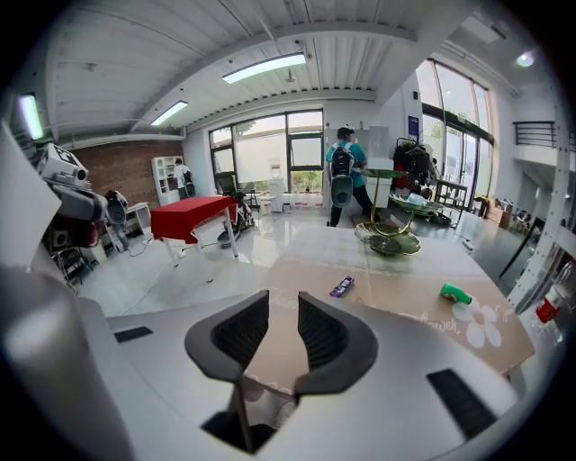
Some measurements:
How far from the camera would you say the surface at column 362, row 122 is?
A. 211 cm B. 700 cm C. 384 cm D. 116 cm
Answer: A
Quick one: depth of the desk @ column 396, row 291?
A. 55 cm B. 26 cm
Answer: B
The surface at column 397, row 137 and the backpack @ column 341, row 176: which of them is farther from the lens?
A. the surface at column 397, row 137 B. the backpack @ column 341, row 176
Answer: A
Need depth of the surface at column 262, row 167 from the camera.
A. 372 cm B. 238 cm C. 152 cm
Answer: A
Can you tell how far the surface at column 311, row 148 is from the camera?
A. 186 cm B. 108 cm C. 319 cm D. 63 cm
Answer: C
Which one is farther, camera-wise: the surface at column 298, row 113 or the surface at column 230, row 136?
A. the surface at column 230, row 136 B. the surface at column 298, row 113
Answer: A
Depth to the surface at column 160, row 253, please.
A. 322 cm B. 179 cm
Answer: B
